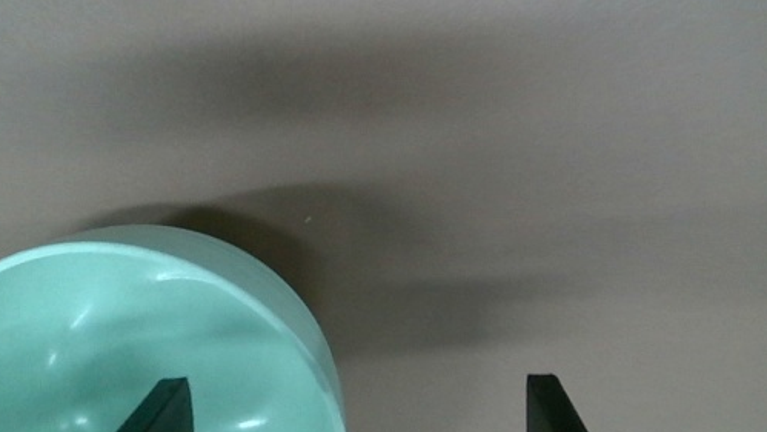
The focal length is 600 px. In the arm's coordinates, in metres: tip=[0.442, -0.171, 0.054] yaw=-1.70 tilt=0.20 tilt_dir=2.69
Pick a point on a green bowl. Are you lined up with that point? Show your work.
Green bowl: at (51, 343)
Where the gripper would land: (378, 283)
Error right in the image ≈ -0.121 m
Error up in the image ≈ -0.020 m
Image right, in the arm's axes = (cos(yaw), sin(yaw)) = (cos(-1.70), sin(-1.70)) = (-0.129, -0.992)
Image up, in the arm's axes = (-sin(yaw), cos(yaw)) = (0.992, -0.129)
Move = error right · image right + error up · image up = -0.121 · (-0.129, -0.992) + (-0.020) · (0.992, -0.129) = (-0.004, 0.123) m
Goal = tip + move = (0.442, -0.171) + (-0.004, 0.123) = (0.438, -0.048) m
Length of the move = √((-0.004)² + 0.123²) = 0.123 m
Lined up (within 0.02 m)? 0.123 ≥ 0.02, so no
